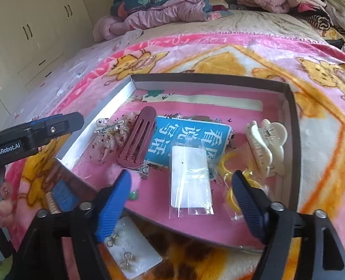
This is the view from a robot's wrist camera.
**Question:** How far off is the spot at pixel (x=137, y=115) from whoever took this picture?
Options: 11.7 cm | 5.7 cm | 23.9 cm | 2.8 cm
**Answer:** 23.9 cm

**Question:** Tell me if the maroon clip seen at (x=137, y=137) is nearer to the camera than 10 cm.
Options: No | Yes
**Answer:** No

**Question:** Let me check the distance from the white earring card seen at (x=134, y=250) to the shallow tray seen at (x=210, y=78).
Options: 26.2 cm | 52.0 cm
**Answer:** 26.2 cm

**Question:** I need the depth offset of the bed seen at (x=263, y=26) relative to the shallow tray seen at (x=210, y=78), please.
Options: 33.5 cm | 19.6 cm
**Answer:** 33.5 cm

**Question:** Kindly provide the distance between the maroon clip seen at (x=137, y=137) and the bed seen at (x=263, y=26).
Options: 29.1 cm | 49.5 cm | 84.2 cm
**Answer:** 84.2 cm

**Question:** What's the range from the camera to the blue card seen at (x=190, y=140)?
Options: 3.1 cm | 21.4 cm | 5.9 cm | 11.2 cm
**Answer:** 21.4 cm

